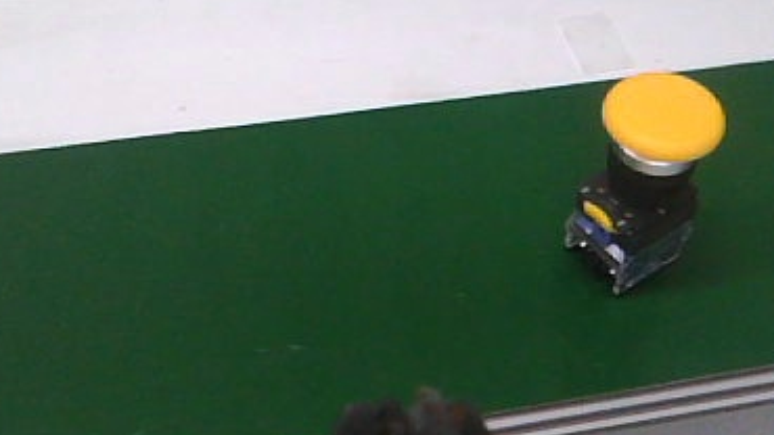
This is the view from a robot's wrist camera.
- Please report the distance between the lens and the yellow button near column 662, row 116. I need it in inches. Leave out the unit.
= 12.7
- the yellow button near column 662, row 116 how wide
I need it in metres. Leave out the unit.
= 0.037
